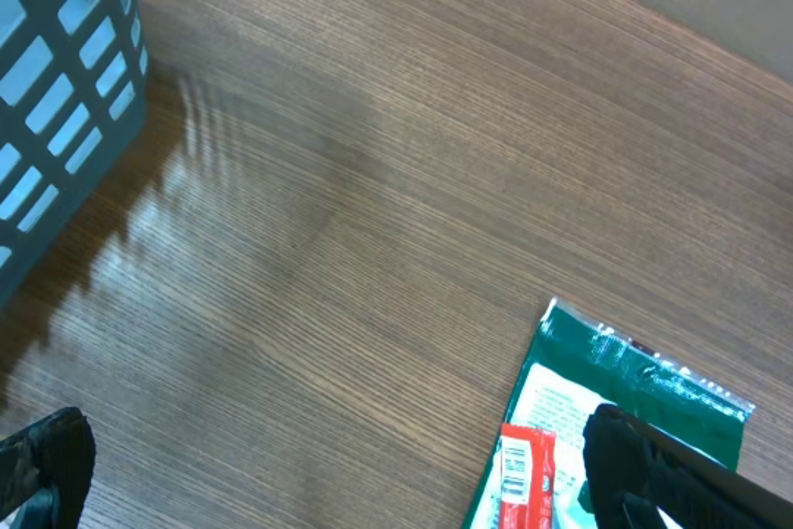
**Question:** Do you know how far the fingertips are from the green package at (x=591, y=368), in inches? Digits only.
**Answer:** 10.0

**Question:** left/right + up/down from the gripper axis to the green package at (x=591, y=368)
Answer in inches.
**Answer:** right: 6.1 / down: 4.5

